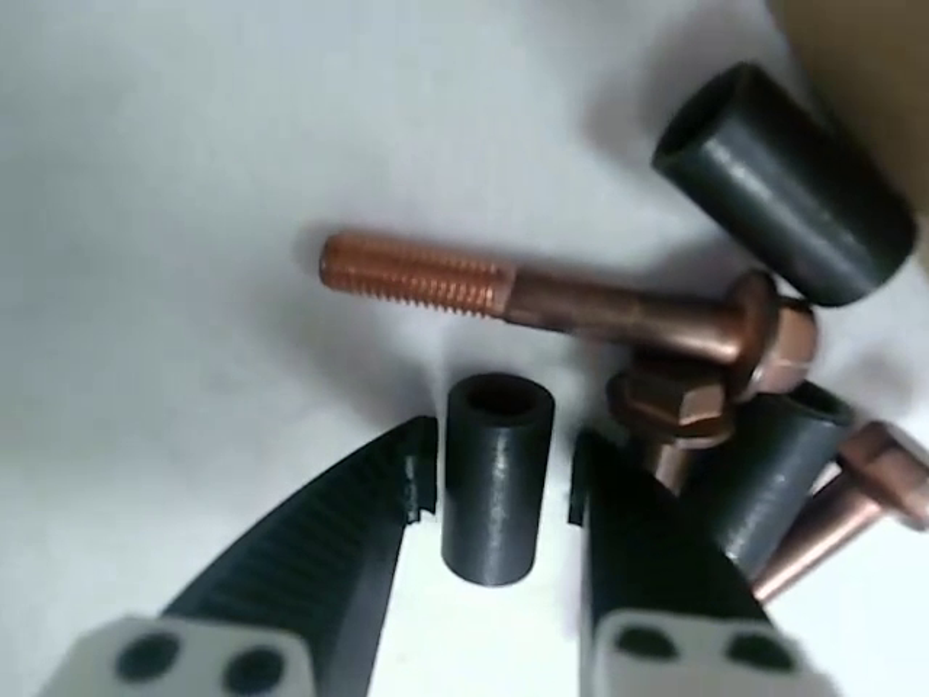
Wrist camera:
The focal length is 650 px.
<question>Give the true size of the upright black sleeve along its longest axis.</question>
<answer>4 cm</answer>
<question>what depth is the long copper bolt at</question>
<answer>9 cm</answer>
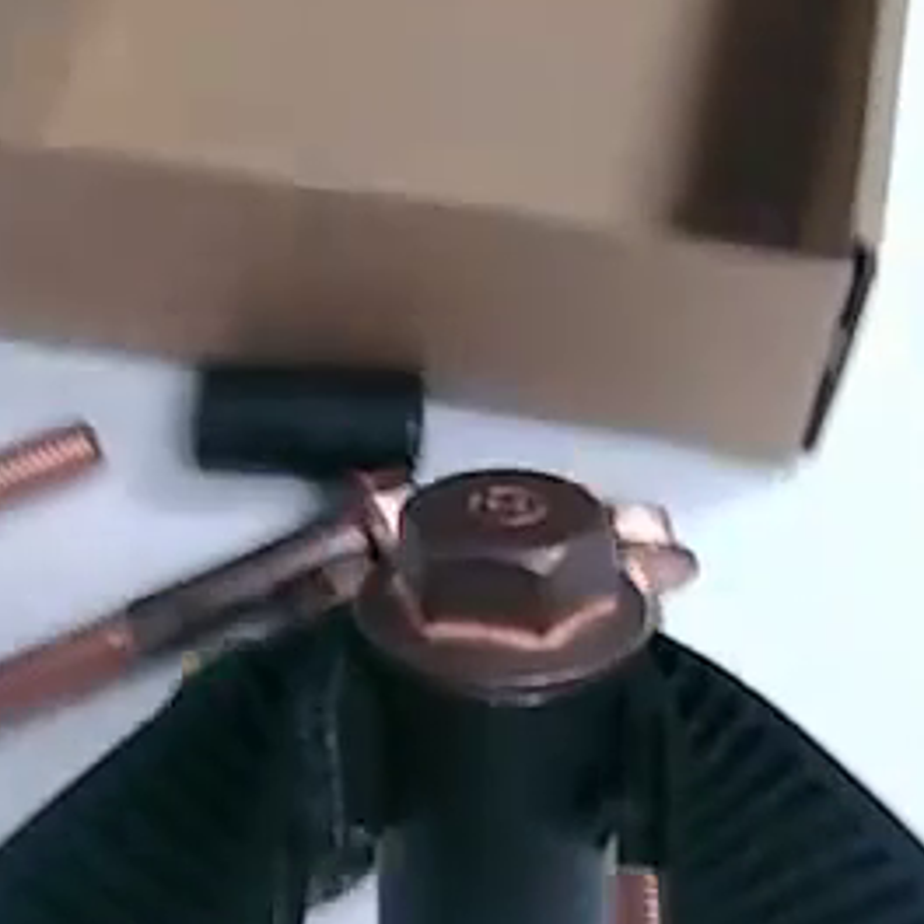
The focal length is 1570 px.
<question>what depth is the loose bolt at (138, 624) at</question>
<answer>23 cm</answer>
